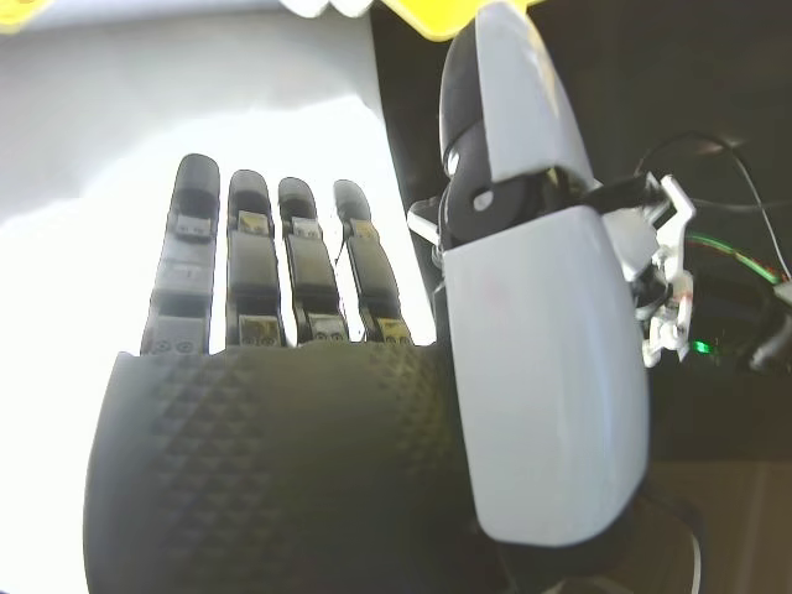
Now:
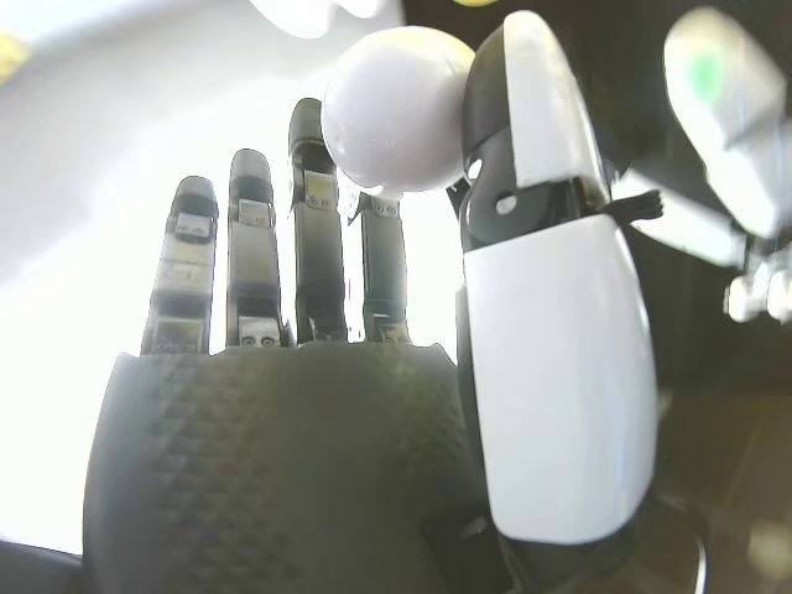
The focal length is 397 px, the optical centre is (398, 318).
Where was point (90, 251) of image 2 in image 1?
[64, 214]
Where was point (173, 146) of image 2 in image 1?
[167, 139]
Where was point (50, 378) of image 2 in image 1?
out of view
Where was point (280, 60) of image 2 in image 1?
[274, 92]
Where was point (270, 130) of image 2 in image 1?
[256, 145]
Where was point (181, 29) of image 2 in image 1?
[195, 48]
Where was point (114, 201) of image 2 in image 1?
[100, 173]
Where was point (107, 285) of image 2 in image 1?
[71, 250]
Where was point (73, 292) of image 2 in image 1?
[35, 250]
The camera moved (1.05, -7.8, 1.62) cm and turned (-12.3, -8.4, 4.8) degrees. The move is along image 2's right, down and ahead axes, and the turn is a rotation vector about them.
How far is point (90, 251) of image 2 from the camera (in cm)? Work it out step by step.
In image 1: (64, 214)
Lens distortion: too large to triangulate
Estimated depth ≈ 30.4 cm
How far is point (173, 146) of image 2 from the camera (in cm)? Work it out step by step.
In image 1: (167, 139)
Lens distortion: small
With the camera's turn undone = (167, 139) rotated by (12.3, 8.4, -4.8) degrees = (199, 63)
Parallax in y = 63 - 146 = -83 px
Pixels from centre = 63 - 318 = -255 px
Depth = (focal length · move down - pixels from centre · move ahead) / parallax = (397 · (-7.8) - (-255) · 1.62) / (-83) = (-3096.6 - (-413.1)) / (-83) = -2683.5 / (-83) = 32.3 cm
